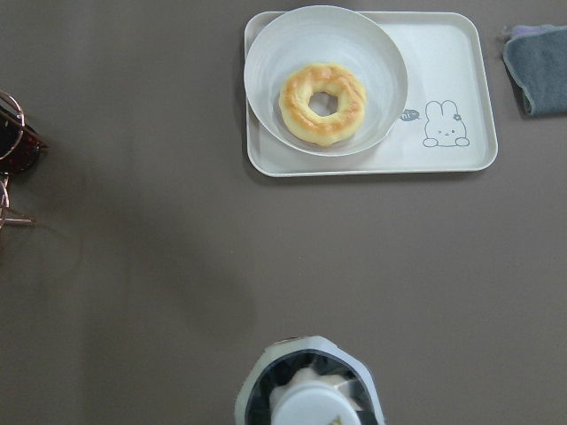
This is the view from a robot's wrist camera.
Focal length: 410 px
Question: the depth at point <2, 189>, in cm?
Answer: I'd estimate 46 cm.

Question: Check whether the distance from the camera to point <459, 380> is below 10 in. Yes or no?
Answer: No

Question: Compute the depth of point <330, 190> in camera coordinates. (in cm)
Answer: Approximately 49 cm.

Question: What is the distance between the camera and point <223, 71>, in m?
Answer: Somewhere near 0.52 m.

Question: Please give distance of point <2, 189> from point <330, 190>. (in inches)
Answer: Just about 15 in.

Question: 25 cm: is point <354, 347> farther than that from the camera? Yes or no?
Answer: Yes

